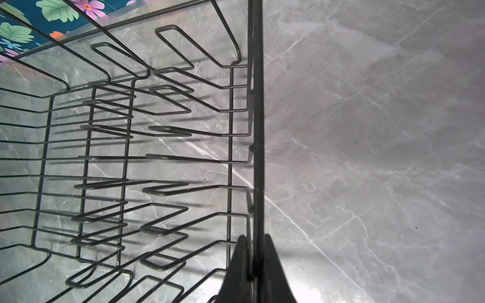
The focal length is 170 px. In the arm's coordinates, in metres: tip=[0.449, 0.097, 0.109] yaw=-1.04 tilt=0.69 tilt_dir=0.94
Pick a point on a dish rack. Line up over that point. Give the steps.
Dish rack: pixel (255, 281)
Spot straight below the gripper: (279, 209)
Gap right in the picture ≈ 0.008 m (measured parallel to the ground, though from here the point appears left of the landing spot)
Gap up in the picture ≈ -0.007 m
Picture right, in the arm's axes = (cos(yaw), sin(yaw)) = (cos(-1.04), sin(-1.04)) = (0.506, -0.862)
Picture up, in the arm's axes = (-sin(yaw), cos(yaw)) = (0.862, 0.506)
Move = gap right × picture right + gap up × picture up = 0.008 × (0.506, -0.862) + (-0.007) × (0.862, 0.506) = (-0.002, -0.010) m
Target = tip + move = (0.449, 0.097) + (-0.002, -0.010) = (0.447, 0.087) m
Length of the move = √((-0.002)² + (-0.010)²) = 0.010 m
Lined up already (within 0.02 m)? 0.010 < 0.02, so yes
